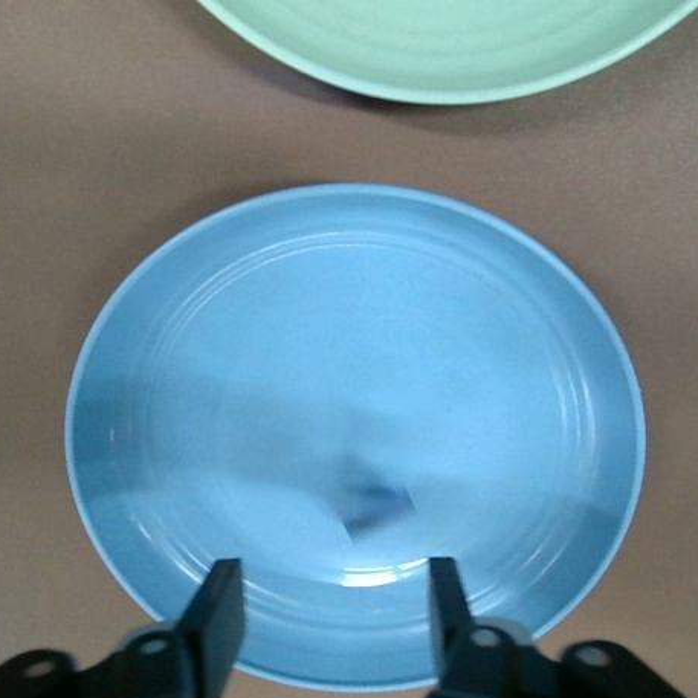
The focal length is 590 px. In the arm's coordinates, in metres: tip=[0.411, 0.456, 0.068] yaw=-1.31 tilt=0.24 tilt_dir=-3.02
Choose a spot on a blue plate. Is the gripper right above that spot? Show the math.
Blue plate: at (349, 382)
Spot straight below the gripper: (350, 466)
Error right in the picture: about 0.000 m
Error up in the picture: about 0.034 m
Picture right, in the arm's axes = (cos(yaw), sin(yaw)) = (cos(-1.31), sin(-1.31)) = (0.258, -0.966)
Picture up, in the arm's axes = (-sin(yaw), cos(yaw)) = (0.966, 0.258)
Move = error right * picture right + error up * picture up = 0.000 * (0.258, -0.966) + 0.034 * (0.966, 0.258) = (0.033, 0.009) m
New position = tip + move = (0.411, 0.456) + (0.033, 0.009) = (0.444, 0.465) m
Length of the move = sqrt(0.033^2 + 0.009^2) = 0.034 m
Lined up (within 0.02 m)? 0.034 >= 0.02, so no
